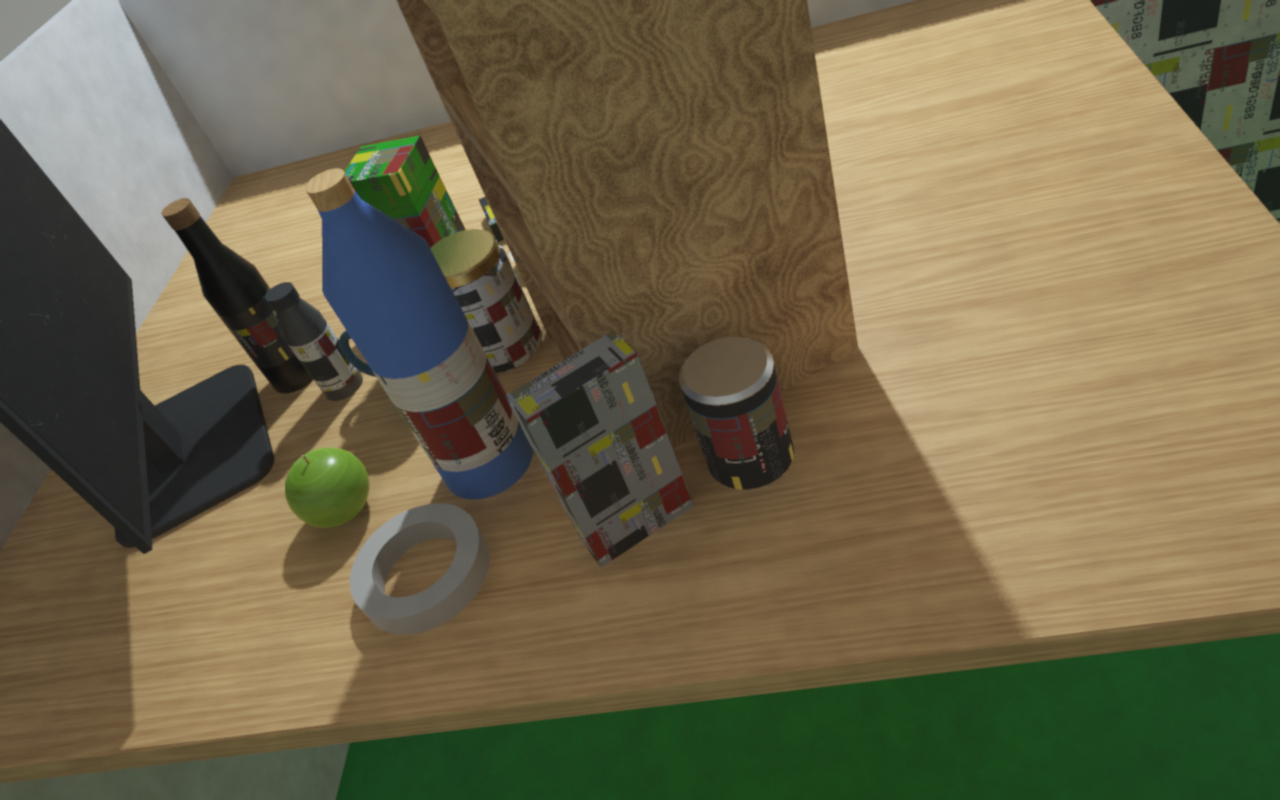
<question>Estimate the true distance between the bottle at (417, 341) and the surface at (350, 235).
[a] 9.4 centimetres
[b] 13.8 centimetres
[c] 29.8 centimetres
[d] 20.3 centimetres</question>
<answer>a</answer>
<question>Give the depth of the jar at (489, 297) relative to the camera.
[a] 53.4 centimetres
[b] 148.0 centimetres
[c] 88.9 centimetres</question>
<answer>c</answer>
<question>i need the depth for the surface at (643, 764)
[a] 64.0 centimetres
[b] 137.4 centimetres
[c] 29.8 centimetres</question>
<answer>b</answer>
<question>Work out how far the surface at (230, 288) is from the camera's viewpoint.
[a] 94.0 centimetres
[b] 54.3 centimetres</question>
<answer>a</answer>
